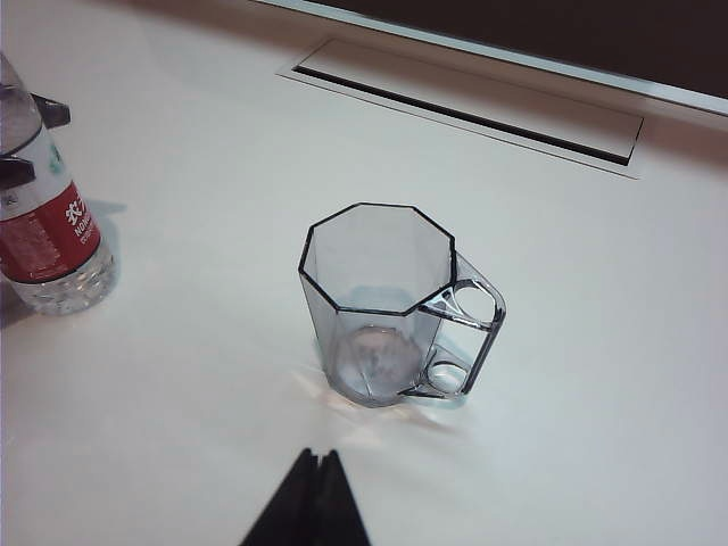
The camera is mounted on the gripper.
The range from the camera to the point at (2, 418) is 30 cm.
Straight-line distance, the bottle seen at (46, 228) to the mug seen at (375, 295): 20 cm.
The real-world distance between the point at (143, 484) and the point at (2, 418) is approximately 10 cm.
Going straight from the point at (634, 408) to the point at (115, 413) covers 31 cm.
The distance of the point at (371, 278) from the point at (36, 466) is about 21 cm.
